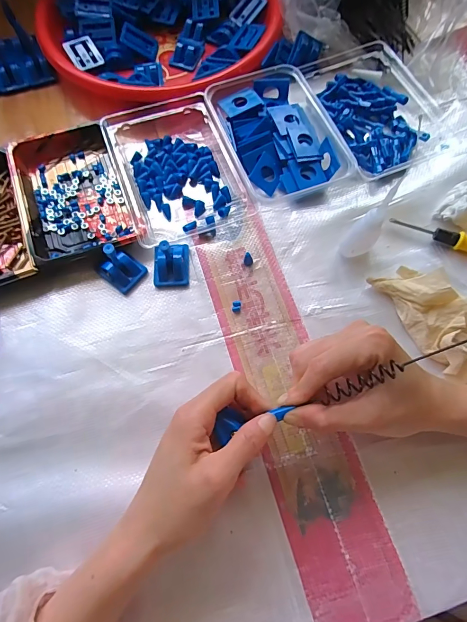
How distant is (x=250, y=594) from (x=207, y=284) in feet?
0.827

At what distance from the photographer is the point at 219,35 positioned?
1.533 ft

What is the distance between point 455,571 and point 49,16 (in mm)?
715

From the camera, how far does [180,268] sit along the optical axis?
0.355 metres

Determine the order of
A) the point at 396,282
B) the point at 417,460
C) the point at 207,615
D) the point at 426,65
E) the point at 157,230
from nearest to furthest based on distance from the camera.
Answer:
the point at 207,615 < the point at 417,460 < the point at 396,282 < the point at 157,230 < the point at 426,65

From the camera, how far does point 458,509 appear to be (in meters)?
0.292

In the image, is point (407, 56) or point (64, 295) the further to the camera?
point (407, 56)

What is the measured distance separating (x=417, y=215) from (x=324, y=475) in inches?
10.76

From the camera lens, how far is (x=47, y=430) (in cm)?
31.4

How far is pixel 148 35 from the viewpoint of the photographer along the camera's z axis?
0.466 m

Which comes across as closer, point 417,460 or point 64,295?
point 417,460

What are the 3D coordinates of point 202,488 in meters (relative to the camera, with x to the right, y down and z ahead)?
(-0.019, 0.108, 0.228)

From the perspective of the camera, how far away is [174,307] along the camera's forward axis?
1.163 feet

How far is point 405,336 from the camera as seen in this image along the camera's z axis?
342 mm

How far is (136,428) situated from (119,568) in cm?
10.7

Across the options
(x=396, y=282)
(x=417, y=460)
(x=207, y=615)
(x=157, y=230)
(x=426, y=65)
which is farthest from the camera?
(x=426, y=65)

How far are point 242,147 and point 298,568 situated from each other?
38.6cm

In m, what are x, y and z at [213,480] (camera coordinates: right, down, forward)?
(-0.012, 0.104, 0.230)

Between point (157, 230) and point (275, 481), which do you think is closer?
point (275, 481)

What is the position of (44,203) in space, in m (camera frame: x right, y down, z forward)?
(-0.200, -0.114, 0.388)

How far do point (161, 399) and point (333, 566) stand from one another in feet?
0.599

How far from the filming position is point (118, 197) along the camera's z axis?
39.7 centimetres

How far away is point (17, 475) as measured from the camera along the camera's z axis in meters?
0.303
